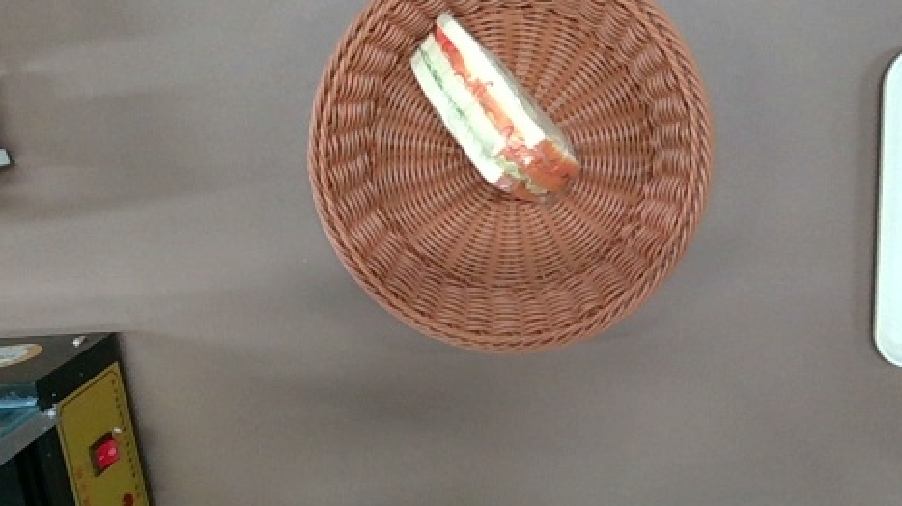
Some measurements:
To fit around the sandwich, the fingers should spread 2 inches.
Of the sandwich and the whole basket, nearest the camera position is the sandwich.
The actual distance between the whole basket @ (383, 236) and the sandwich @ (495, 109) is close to 6 inches.
